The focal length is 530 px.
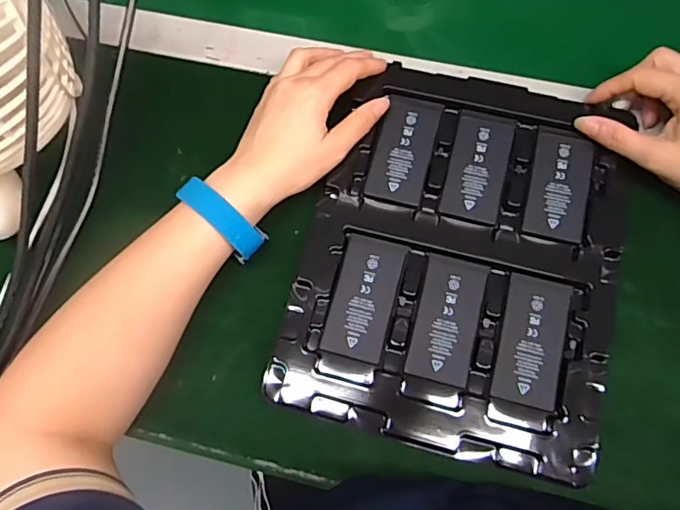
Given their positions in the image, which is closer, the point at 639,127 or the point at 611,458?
the point at 611,458

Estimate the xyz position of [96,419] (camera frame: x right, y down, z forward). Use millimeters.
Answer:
(-152, 103, 330)

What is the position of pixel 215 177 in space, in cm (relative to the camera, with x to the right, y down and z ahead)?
(-8.7, -5.4, 36.9)

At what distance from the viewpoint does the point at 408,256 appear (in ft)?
1.254

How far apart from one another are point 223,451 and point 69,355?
0.392ft

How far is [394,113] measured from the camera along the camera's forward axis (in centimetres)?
41.0

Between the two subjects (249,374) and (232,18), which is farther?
(232,18)

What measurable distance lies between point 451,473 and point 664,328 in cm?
18.4

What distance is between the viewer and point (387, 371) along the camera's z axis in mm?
363

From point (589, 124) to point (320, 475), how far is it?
31.5 centimetres

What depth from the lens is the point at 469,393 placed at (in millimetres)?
356

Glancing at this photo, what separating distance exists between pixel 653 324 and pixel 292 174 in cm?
27.8

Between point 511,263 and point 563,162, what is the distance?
8.9 centimetres

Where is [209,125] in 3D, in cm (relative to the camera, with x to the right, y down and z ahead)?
(-10.6, -10.6, 43.2)

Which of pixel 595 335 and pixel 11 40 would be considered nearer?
pixel 11 40

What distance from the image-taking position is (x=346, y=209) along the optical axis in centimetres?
39.5

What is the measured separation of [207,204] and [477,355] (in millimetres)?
210

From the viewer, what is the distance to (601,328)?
14.48 inches

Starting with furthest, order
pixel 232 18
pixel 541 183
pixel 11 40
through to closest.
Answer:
pixel 232 18 > pixel 541 183 > pixel 11 40

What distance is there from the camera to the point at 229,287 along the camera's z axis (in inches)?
15.44

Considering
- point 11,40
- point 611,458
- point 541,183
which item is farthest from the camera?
point 541,183

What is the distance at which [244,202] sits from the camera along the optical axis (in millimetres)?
363

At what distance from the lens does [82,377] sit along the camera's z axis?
1.058 feet
